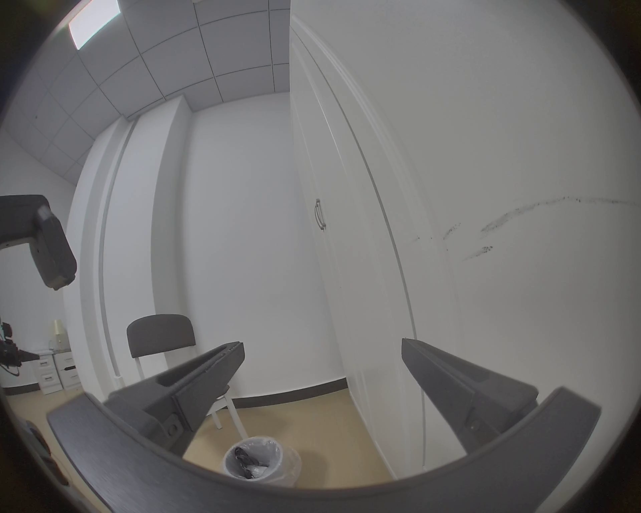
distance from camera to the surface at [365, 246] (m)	0.302
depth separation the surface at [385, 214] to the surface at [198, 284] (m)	0.873
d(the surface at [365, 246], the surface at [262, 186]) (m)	1.210
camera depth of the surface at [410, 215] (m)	0.164
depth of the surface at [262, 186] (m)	1.251
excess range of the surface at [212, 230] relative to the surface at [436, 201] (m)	1.029
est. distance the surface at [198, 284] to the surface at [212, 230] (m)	0.409
